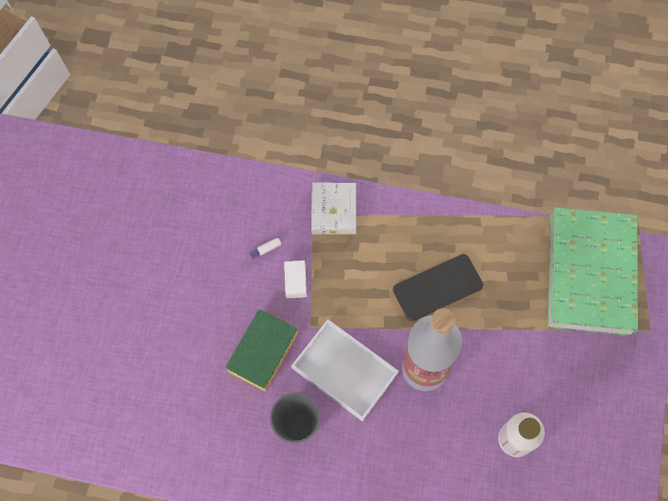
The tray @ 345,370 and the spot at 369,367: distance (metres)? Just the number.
0.04

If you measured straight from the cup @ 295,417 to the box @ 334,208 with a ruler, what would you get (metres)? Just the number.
0.36

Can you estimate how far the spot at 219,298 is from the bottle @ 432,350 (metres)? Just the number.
0.42

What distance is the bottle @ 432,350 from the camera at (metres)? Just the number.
1.23

